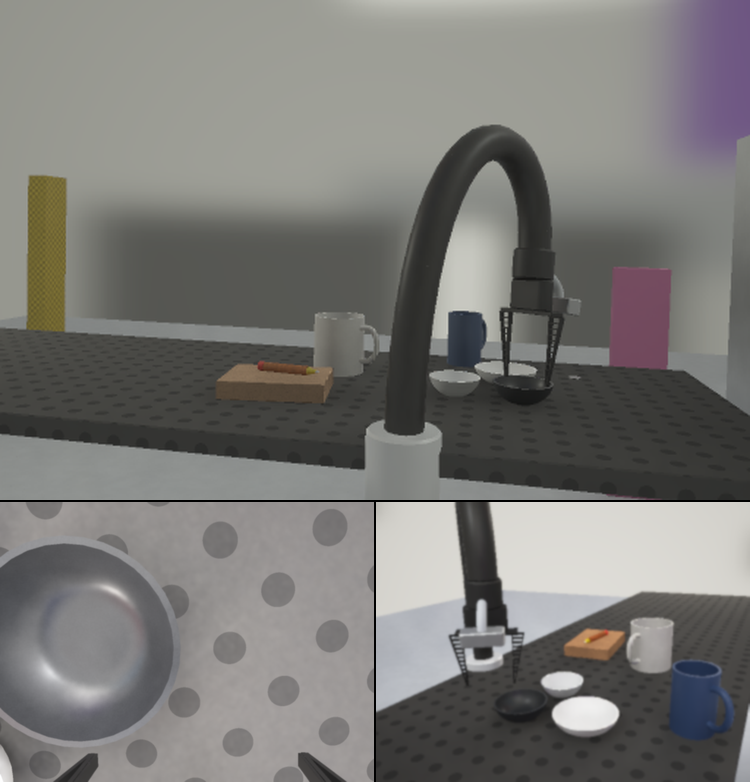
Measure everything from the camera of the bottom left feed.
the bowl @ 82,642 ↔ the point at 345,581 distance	14 centimeters
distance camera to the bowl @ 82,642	14 centimeters
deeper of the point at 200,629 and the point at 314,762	the point at 200,629
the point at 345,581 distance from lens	14 centimeters
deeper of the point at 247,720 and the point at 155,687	the point at 247,720
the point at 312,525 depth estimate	13 centimeters
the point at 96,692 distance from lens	14 centimeters
